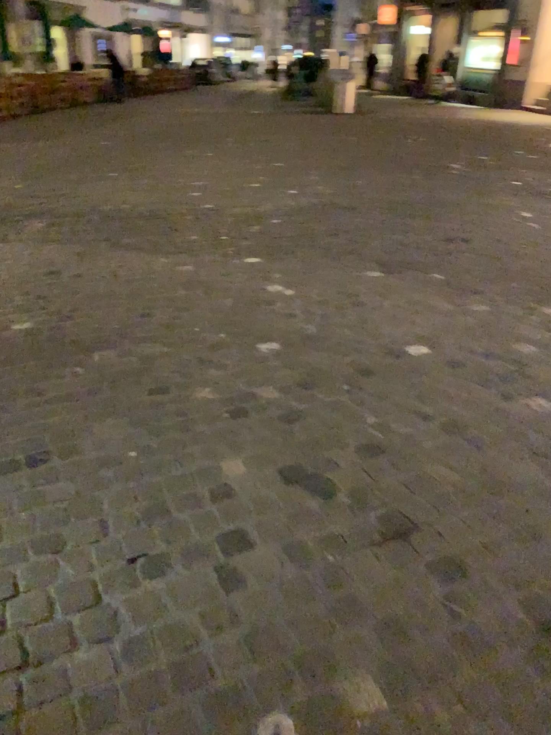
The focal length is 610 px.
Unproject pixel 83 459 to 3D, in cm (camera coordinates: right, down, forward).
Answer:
(-65, 34, 207)

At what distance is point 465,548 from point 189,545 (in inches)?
30.5

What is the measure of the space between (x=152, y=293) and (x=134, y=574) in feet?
7.10

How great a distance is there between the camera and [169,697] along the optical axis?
1.30 m

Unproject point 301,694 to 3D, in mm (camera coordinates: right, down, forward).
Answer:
(58, 721, 1310)

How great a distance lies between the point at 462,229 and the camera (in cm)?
466

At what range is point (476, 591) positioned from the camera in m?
1.58

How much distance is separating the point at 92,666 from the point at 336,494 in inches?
33.9

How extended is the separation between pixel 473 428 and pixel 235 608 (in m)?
1.19

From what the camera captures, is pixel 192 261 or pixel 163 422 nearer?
pixel 163 422

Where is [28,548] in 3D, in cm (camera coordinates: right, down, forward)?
(-69, 53, 170)

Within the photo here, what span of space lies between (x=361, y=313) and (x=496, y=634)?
2.01m

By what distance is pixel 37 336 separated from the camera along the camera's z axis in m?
3.00

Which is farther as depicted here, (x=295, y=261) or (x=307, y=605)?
(x=295, y=261)

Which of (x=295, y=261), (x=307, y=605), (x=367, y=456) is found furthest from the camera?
(x=295, y=261)

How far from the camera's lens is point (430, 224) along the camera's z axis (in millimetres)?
4801

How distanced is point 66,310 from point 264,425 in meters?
1.58

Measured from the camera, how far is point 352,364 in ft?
8.89

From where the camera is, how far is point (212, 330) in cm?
305

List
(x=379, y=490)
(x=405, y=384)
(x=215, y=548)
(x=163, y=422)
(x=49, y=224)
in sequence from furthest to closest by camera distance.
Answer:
1. (x=49, y=224)
2. (x=405, y=384)
3. (x=163, y=422)
4. (x=379, y=490)
5. (x=215, y=548)

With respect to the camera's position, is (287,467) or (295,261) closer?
(287,467)

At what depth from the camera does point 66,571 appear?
1625 millimetres

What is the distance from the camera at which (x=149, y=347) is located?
9.42 feet
